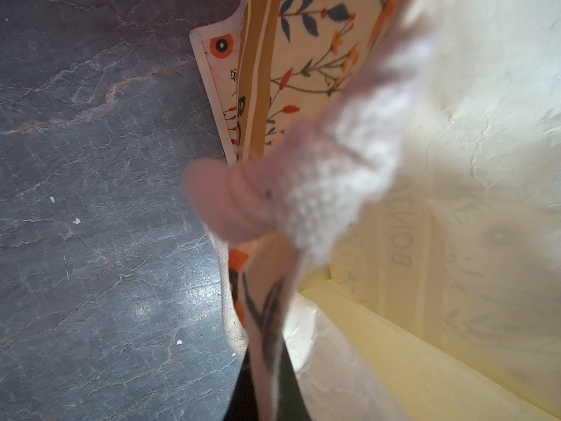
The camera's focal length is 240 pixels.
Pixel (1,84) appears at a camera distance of 7.8 in.
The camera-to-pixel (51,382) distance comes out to 10.0 in.
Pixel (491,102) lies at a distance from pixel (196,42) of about 10.4 in.
